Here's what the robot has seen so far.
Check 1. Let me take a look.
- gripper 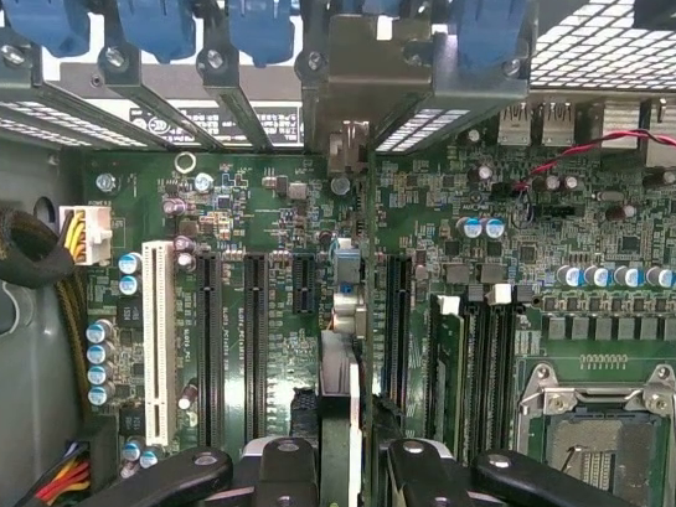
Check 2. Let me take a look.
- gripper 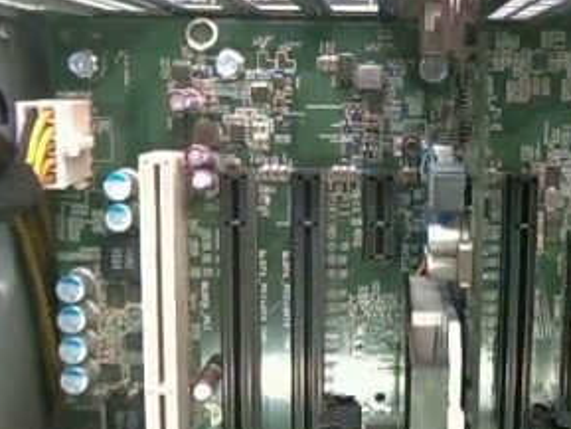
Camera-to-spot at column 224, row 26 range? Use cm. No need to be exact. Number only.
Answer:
23
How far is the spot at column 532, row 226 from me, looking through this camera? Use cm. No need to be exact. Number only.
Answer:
22
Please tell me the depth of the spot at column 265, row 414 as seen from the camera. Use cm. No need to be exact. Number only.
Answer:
24
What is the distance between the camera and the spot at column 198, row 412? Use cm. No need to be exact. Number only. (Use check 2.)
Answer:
24
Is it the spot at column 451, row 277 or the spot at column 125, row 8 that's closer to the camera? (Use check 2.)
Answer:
spot at column 451, row 277
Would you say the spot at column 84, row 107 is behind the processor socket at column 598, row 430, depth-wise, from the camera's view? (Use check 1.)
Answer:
no
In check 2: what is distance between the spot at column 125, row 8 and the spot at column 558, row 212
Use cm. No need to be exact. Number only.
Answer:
13
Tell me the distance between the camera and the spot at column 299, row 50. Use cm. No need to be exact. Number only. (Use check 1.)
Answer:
10
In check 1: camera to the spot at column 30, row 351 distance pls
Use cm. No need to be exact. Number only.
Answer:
18
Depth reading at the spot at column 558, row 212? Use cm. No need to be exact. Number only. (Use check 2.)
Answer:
22
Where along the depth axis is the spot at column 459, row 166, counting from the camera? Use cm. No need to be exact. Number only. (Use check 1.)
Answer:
21
